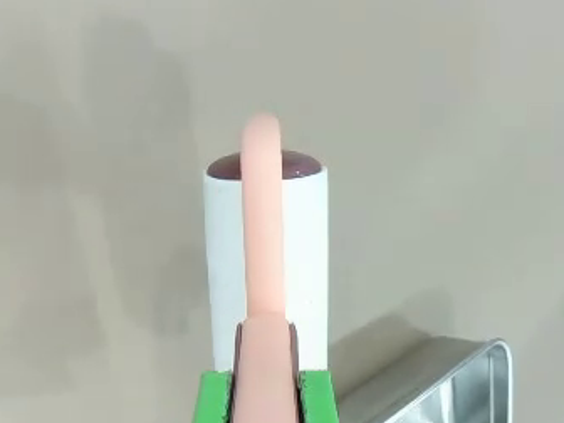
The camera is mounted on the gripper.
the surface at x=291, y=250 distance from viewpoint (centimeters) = 18.9
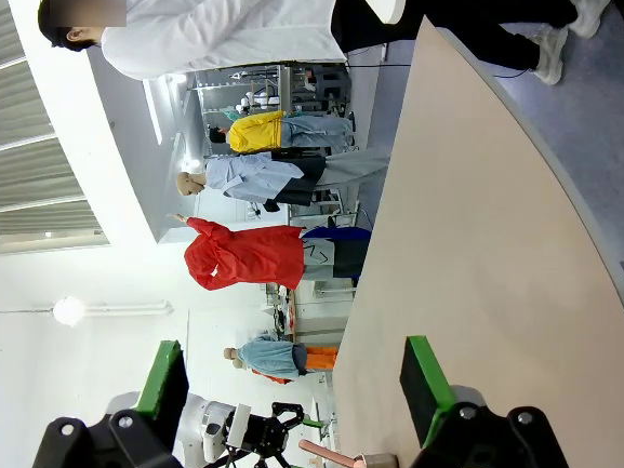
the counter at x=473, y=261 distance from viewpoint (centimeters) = 33.6
